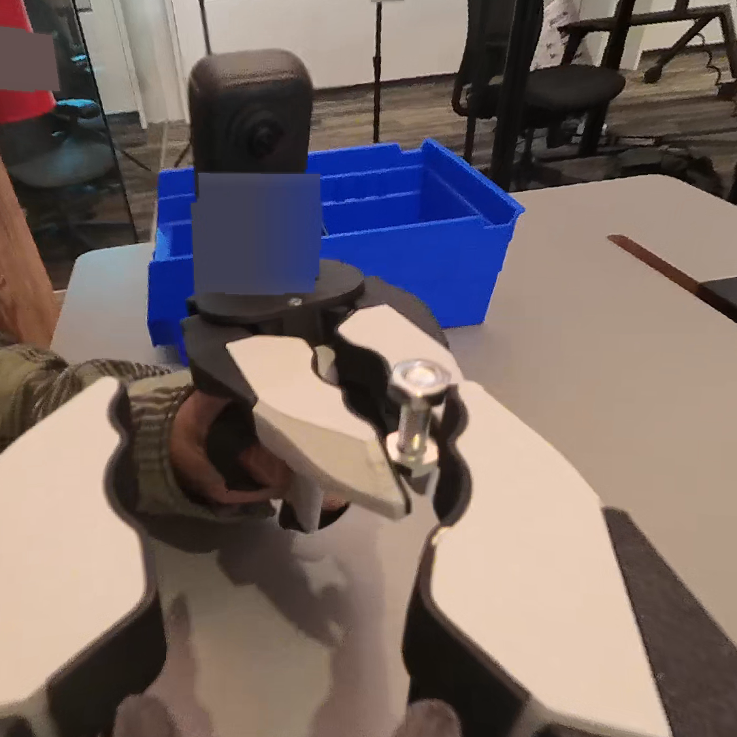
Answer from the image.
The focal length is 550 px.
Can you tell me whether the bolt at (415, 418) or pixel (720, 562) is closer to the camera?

The bolt at (415, 418).

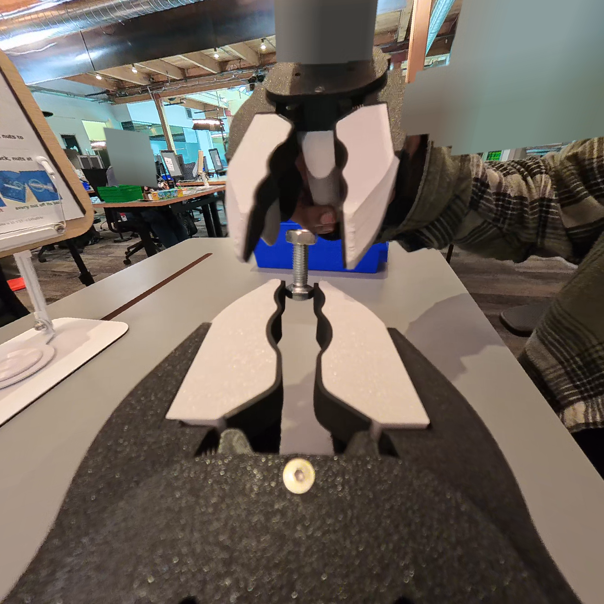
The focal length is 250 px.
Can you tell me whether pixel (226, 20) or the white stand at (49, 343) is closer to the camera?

The white stand at (49, 343).

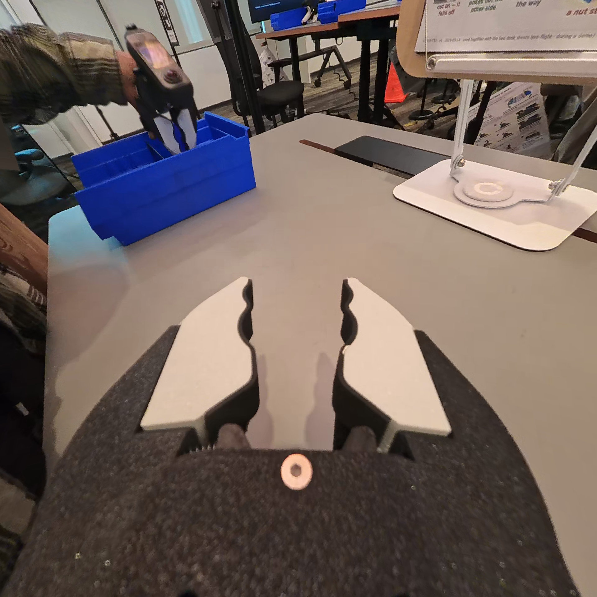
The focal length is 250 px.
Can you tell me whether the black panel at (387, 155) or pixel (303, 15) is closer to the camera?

The black panel at (387, 155).

